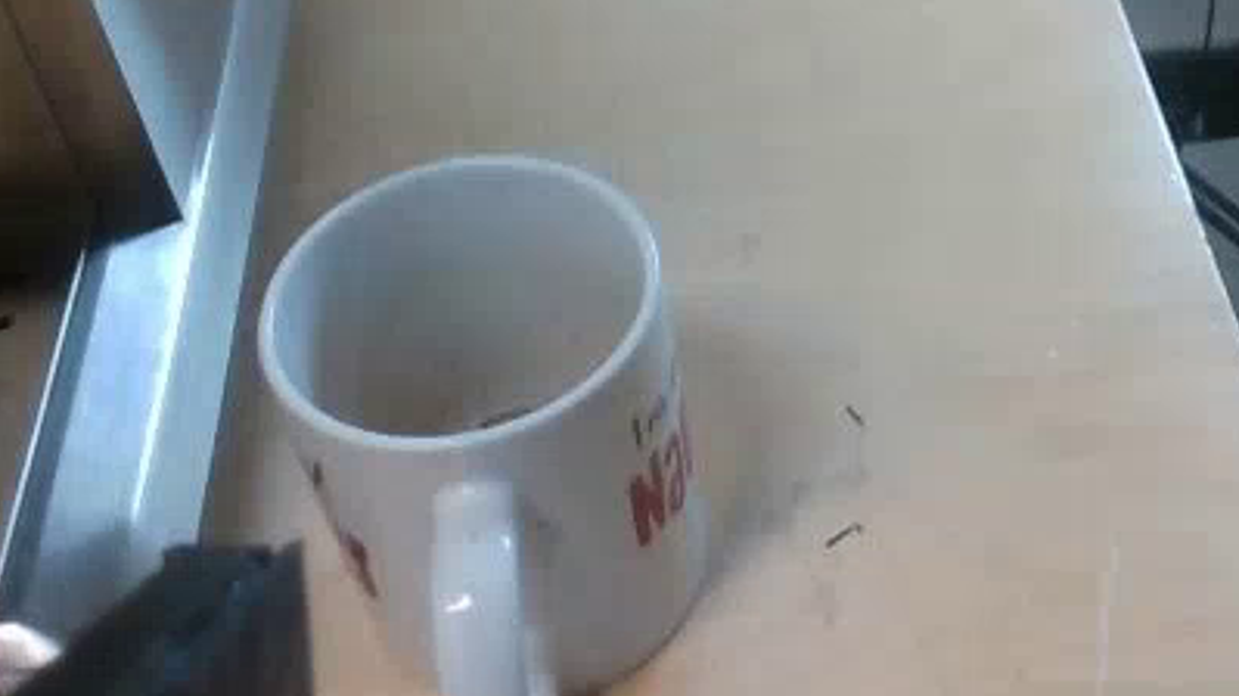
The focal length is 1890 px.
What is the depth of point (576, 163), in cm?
55.5
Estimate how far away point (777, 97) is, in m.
0.569
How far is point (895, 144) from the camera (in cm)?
55.0
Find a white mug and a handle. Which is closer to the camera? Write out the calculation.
White mug: at (467, 352), depth ≈ 44.3 cm
Handle: at (495, 672), depth ≈ 35.0 cm
Depths: 35.0 < 44.3
Closer: handle
